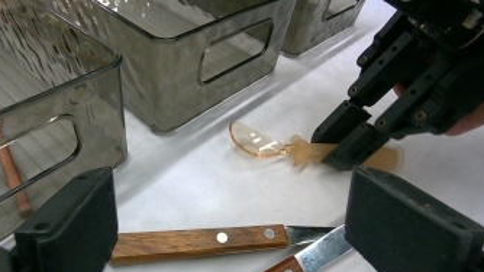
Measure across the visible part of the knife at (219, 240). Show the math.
Actual size ≈ 1.3 cm
Edges: (219, 229), (221, 254)
Apparent size = √((221 - 219)² + (254 - 229)²) = 25 px
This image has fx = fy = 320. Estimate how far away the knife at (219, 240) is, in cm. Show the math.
Distance from the camera = focal length × actual size / apparent size = 320 × 1.3 / 25 = 16.6 cm
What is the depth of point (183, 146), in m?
0.230
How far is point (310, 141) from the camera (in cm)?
24.0
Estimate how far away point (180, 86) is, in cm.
21.0
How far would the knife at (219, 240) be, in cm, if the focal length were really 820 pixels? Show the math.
Distance from the camera = focal length × actual size / apparent size = 820 × 1.3 / 25 = 42.6 cm
